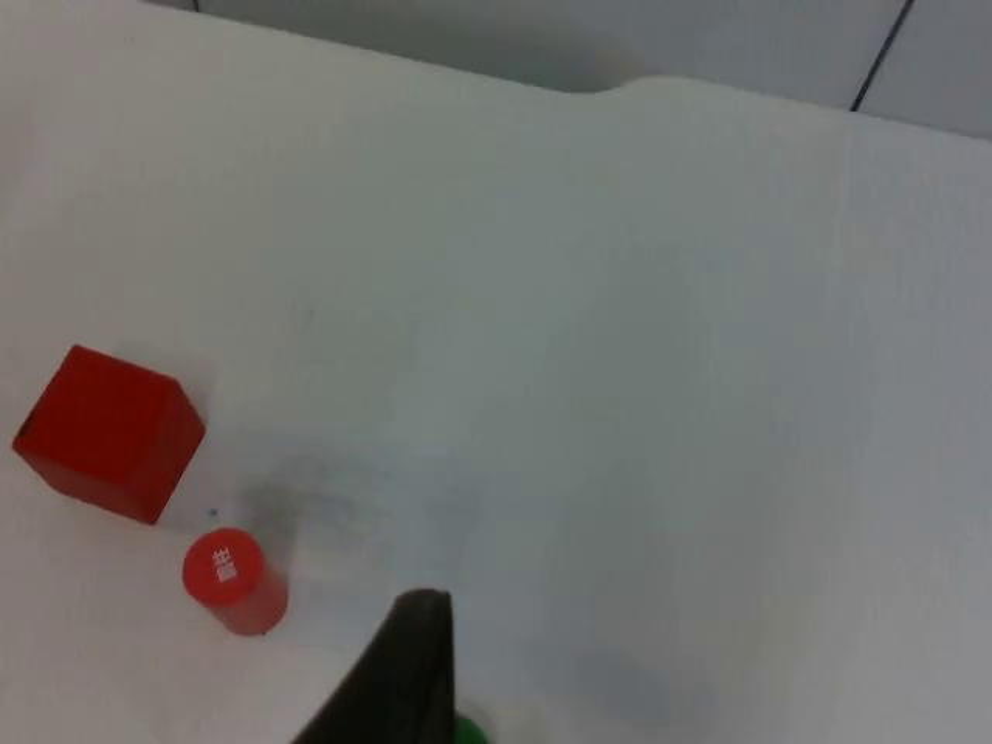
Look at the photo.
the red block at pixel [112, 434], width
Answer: 6.5 cm
